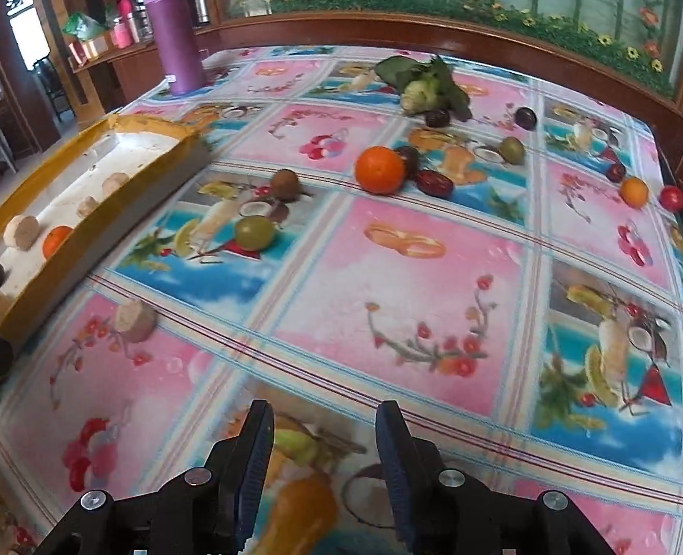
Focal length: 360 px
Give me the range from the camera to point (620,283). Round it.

From the lens, point (620,283) is about 20 centimetres away.

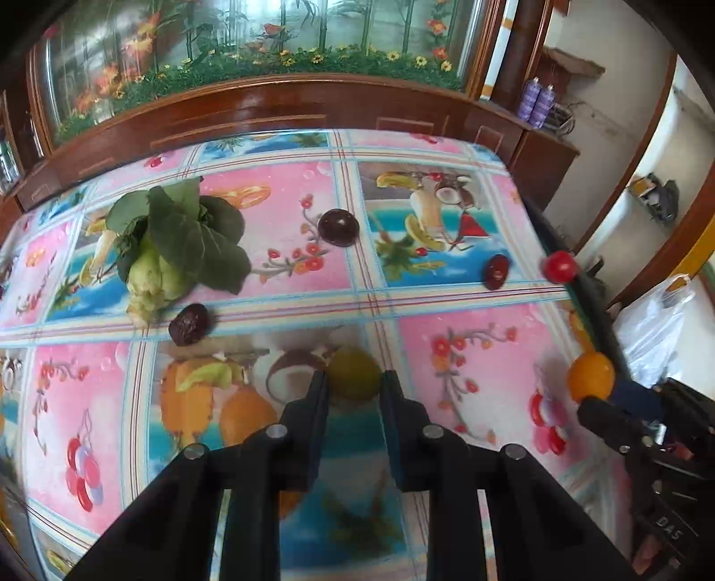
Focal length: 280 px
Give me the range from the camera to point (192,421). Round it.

From the lens, point (192,421) is about 11 centimetres away.

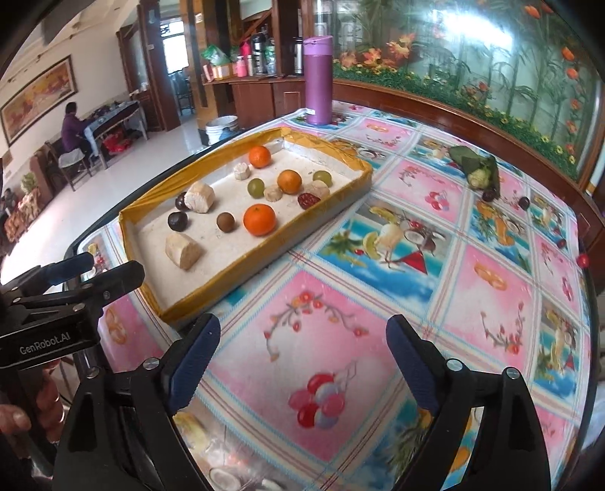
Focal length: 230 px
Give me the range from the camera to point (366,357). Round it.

From the lens, point (366,357) is about 17 centimetres away.

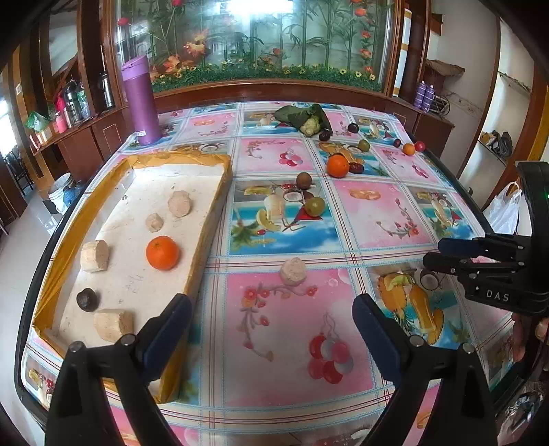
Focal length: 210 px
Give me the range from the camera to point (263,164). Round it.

From the lens, point (263,164) is about 33 centimetres away.

